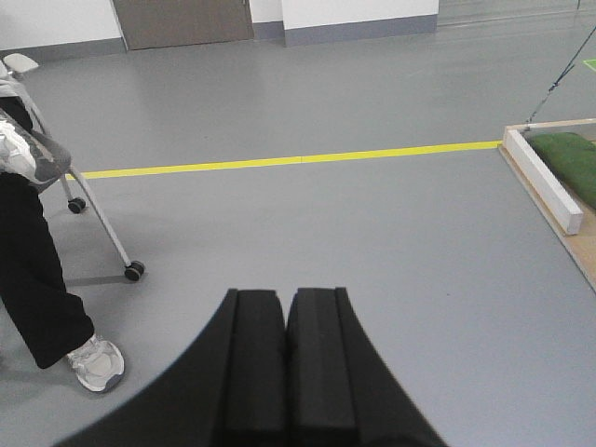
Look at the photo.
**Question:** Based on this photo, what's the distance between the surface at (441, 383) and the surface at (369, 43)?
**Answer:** 233.9 cm

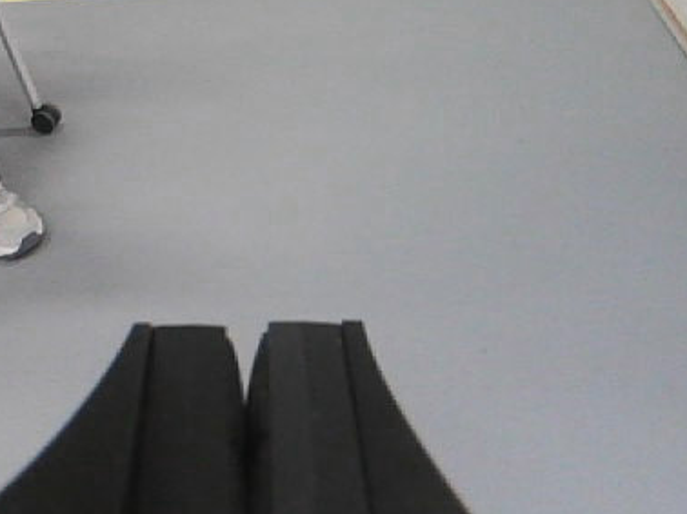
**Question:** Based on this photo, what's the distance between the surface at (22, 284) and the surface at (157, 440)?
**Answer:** 138.9 cm

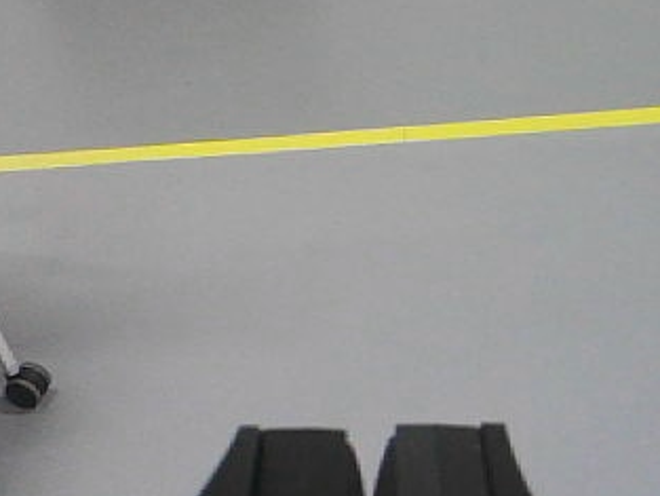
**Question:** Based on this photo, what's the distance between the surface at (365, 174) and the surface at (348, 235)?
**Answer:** 17.1 cm

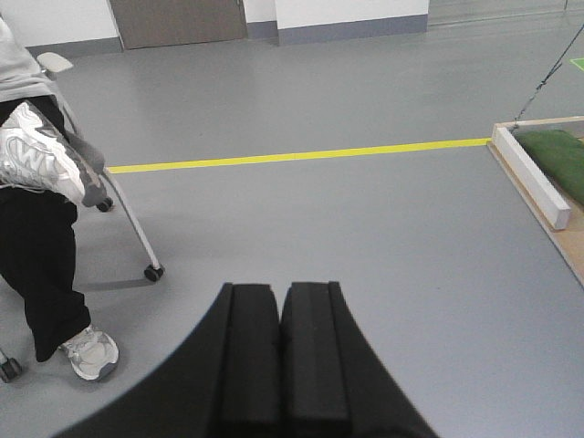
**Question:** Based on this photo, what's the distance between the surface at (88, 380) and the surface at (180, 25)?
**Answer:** 272.1 cm

